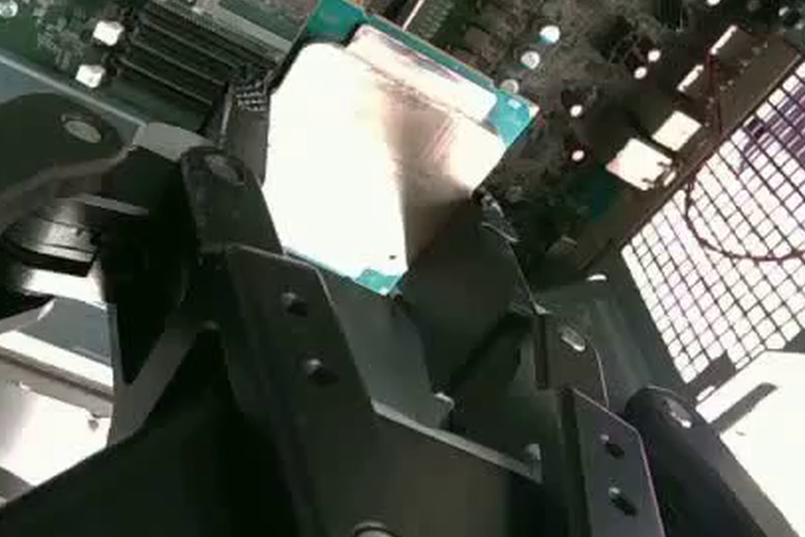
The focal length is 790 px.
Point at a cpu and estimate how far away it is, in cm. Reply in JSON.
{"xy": [375, 153], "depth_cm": 14.6}
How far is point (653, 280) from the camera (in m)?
0.303
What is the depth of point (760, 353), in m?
0.230
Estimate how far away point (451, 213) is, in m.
0.153
